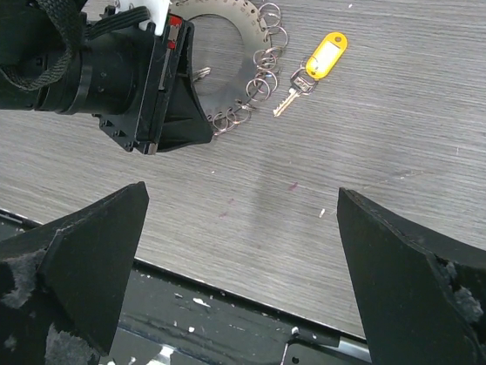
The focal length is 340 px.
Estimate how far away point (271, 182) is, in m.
0.322
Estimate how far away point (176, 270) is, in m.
0.338
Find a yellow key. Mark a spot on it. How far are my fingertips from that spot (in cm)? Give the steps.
Where the fingertips would meet: at (239, 196), depth ≈ 14.9 cm
Yellow key: at (327, 55), depth ≈ 31.3 cm
Forward = object depth − fingertip depth = 31.3 − 14.9 = 16.4 cm
Right of the fingertips ≈ 7.7 cm
Down from the fingertips ≈ -11.0 cm
Straight-line distance = √(forward² + right² + down²) = √(16.4² + 7.7² + (-11.0)²) = 21.2 cm
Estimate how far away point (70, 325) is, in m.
0.088
